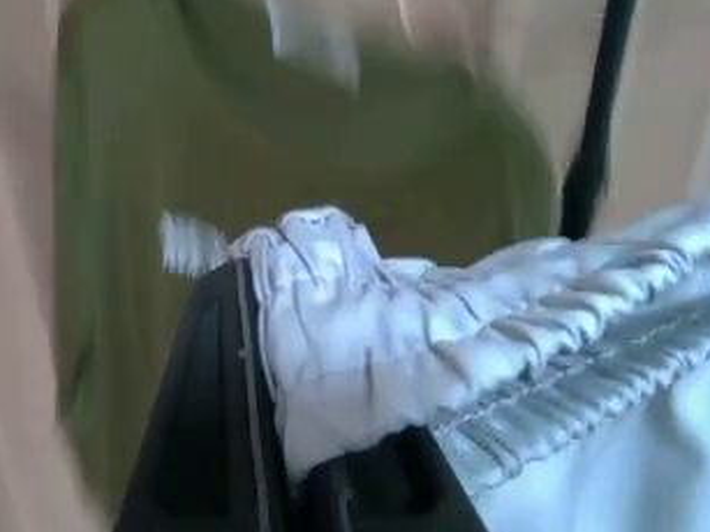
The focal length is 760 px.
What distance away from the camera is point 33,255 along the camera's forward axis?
643 mm

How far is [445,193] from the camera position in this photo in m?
0.543

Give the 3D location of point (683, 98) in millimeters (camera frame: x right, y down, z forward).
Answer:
(373, -195, 988)

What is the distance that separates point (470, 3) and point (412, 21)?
0.059 meters

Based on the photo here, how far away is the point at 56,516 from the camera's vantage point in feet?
2.564

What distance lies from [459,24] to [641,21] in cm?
25.7

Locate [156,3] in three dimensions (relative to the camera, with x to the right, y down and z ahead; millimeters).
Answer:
(-128, -168, 476)

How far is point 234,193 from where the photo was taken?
54.5cm

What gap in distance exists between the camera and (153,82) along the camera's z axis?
49.9 cm

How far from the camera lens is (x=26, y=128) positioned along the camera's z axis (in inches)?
23.40

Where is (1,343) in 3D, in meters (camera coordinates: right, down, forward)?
(-0.336, 0.071, 0.665)

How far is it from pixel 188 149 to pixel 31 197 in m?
0.187

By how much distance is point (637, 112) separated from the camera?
958mm

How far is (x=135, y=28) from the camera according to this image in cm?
47.8

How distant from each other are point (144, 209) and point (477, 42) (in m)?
0.407

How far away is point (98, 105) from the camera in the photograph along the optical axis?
49.1cm
